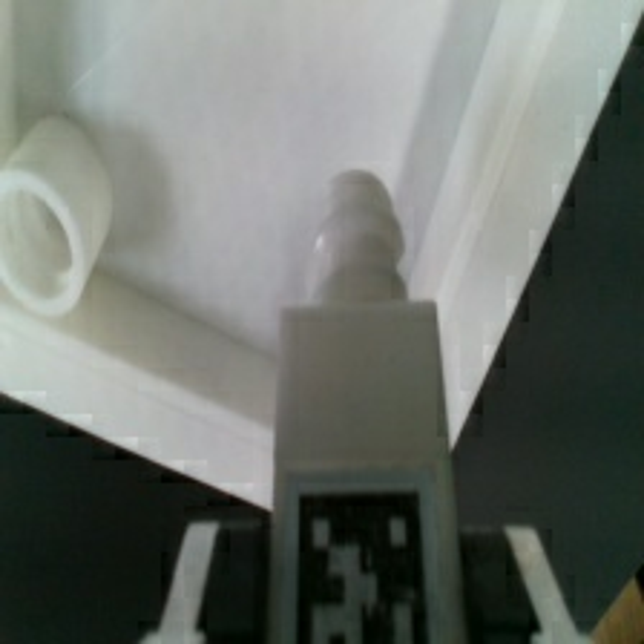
Which one is more distant from the lens: the point at (153, 297) or the point at (484, 461)?
(A) the point at (153, 297)
(B) the point at (484, 461)
B
Okay, how far behind the point at (625, 263) does the point at (613, 452) sit?
(A) 0.8 inches
(B) 1.4 inches
B
Please tell me the depth of the point at (573, 191) as seen from the camera.
(A) 6.8 inches
(B) 3.7 inches
(C) 1.1 inches
(D) 2.0 inches
A
Next, the distance between the point at (625, 263) and the point at (153, 297).
(A) 3.9 inches
(B) 7.5 inches
B
camera to the point at (214, 406) distance pls
(A) 6.8 inches
(B) 4.4 inches
A
Not the pixel distance, the real one: how far is the point at (484, 461) from the point at (214, 406)?
(A) 3.0 inches
(B) 8.8 inches
(C) 5.2 inches
(D) 1.8 inches
C
